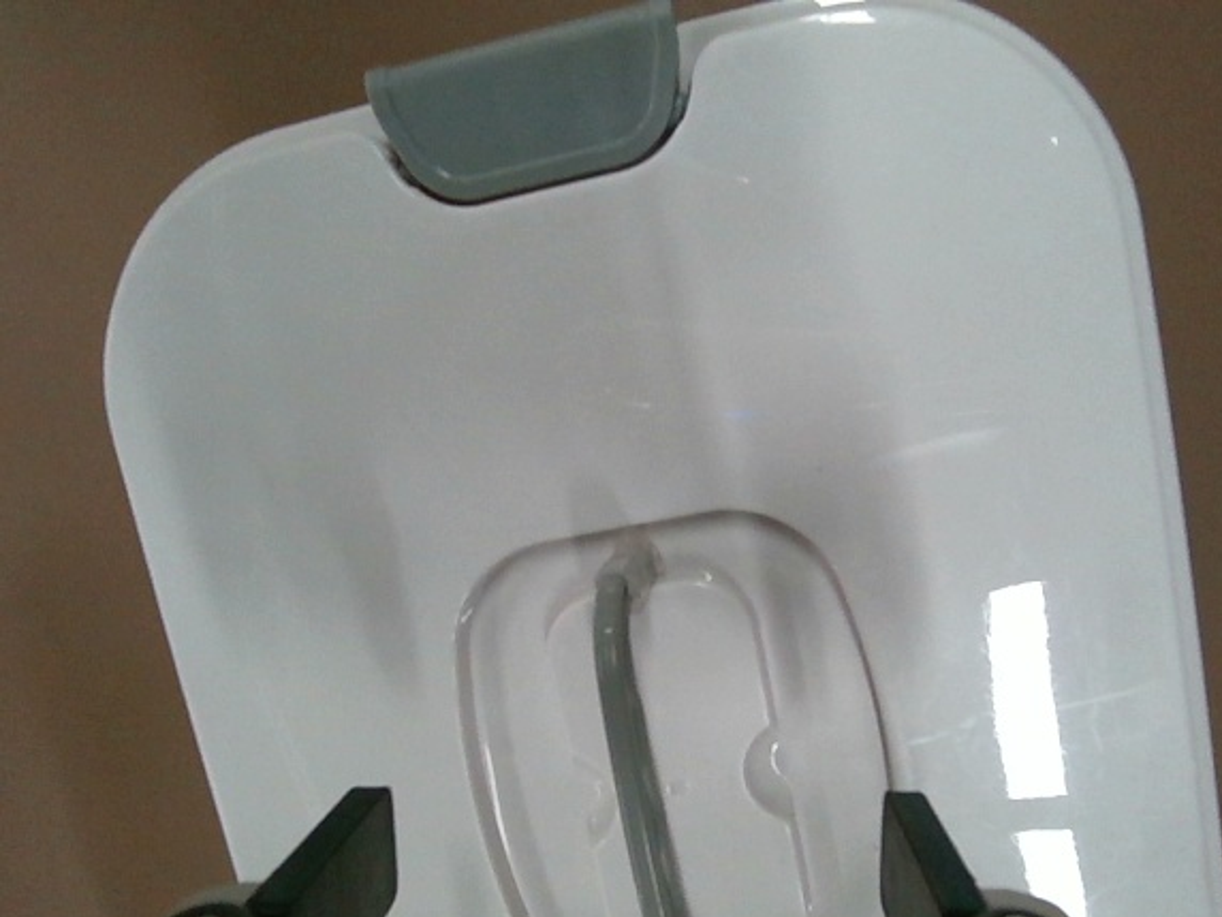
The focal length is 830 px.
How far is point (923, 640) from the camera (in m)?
0.18
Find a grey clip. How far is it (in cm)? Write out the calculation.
Pixel: (522, 97)
Endpoints: (389, 147), (681, 73)
Size in the image = sqrt((681 - 389)**2 + (147 - 73)**2) = 301 px
Actual size ~ 6.2 cm
Depth = focal length * actual size / size in the image = 830 * 6.2 / 301 = 17.1 cm
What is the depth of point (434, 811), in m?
0.20
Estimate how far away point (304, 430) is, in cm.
18.6
